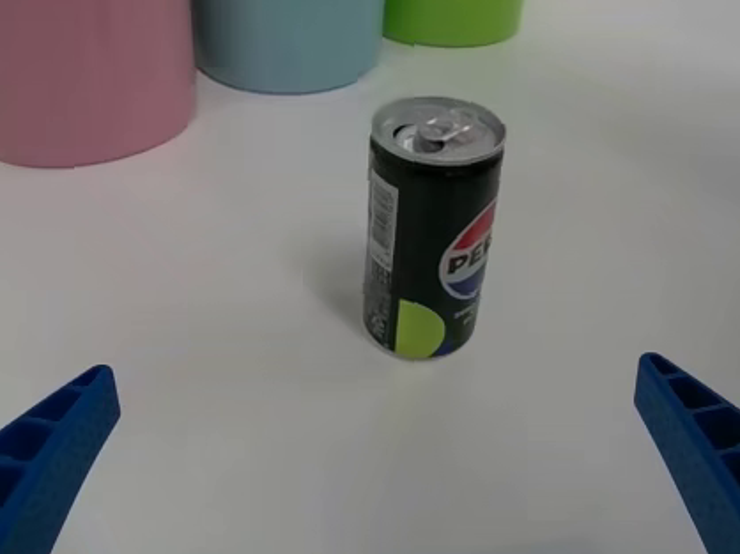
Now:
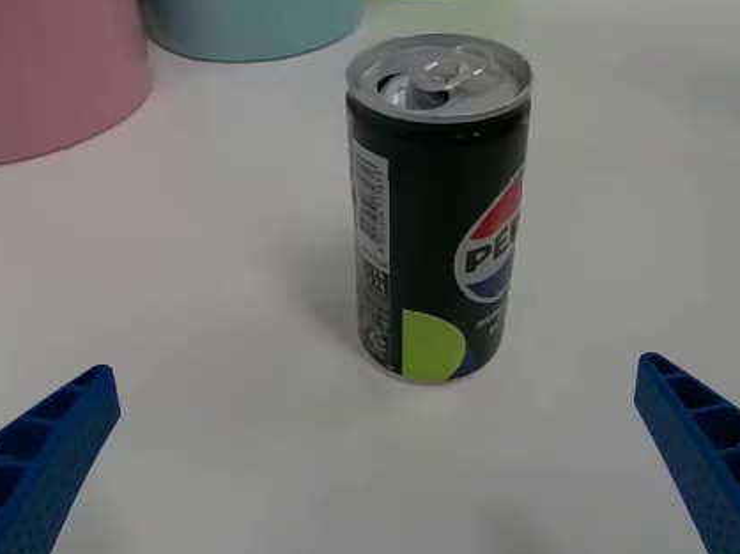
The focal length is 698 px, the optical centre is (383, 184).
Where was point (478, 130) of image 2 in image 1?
[463, 171]
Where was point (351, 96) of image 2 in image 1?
[374, 139]
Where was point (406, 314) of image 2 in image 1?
[402, 303]
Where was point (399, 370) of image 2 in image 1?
[392, 348]
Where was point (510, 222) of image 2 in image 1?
[484, 239]
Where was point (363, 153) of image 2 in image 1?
[380, 182]
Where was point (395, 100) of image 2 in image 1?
[405, 144]
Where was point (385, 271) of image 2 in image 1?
[388, 270]
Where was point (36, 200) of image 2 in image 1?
[105, 199]
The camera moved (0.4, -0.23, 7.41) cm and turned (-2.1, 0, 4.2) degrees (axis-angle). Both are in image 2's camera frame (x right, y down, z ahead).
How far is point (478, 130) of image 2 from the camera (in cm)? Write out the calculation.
Match in image 1: (463, 171)
Lens distortion: small
With the camera's turn undone = (463, 171) rotated by (2.1, 0, -4.2) degrees = (461, 140)
Disparity in x = 461 − 478 = -17 px
Pixels from centre = 461 − 383 = 78 px
Depth = (focal length × move right − pixels from centre × move ahead) ÷ disparity = (698 × 0.4 − 78 × 7.41) ÷ (-17) = (279.2 − 577.98) ÷ (-17) = -298.78 ÷ (-17) = 17.6 cm
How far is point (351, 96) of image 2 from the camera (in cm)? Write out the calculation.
Match in image 1: (374, 139)
Lens distortion: small
With the camera's turn undone = (374, 139) rotated by (2.1, 0, -4.2) degrees = (370, 114)
Disparity in x = 370 − 351 = 19 px
Pixels from centre = 370 − 383 = -13 px
Depth = (focal length × move right − pixels from centre × move ahead) ÷ disparity = (698 × 0.4 − (-13) × 7.41) ÷ 19 = (279.2 − (-96.33)) ÷ 19 = 375.53 ÷ 19 = 19.8 cm
